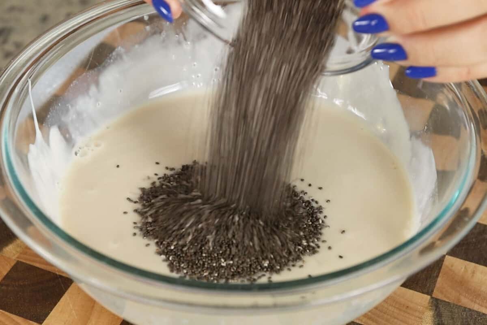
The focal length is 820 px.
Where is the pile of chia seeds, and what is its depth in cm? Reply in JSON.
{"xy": [226, 230], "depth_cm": 37.6}
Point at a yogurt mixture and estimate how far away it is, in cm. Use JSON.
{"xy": [176, 144], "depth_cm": 44.8}
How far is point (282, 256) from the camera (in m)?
0.367
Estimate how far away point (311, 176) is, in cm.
42.3
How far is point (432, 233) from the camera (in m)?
0.325
